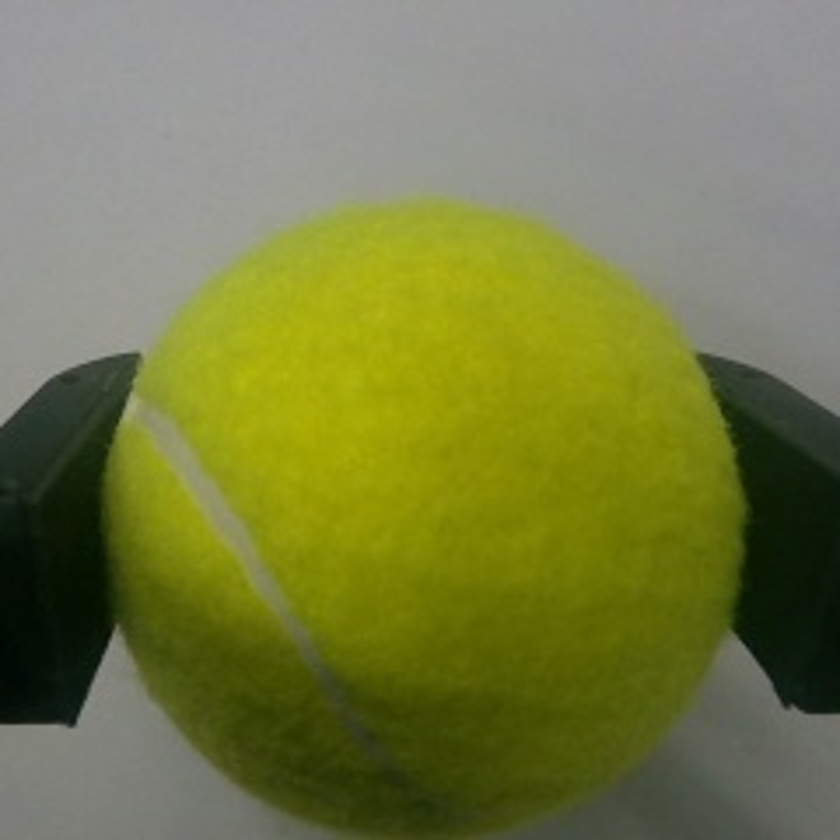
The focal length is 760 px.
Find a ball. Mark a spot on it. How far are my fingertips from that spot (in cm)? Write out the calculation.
Where the fingertips would meet: pixel (408, 463), depth ≈ 11.2 cm
Ball: pixel (425, 488), depth ≈ 6.4 cm
Forward = object depth − fingertip depth = 6.4 − 11.2 = -4.8 cm
Right of the fingertips ≈ -0.2 cm
Down from the fingertips ≈ -0.1 cm
Distance = √(forward² + right² + down²) = √((-4.8)² + (-0.2)² + (-0.1)²) = 4.8 cm
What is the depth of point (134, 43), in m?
0.240
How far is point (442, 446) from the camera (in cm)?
6.5
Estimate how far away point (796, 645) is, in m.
0.076
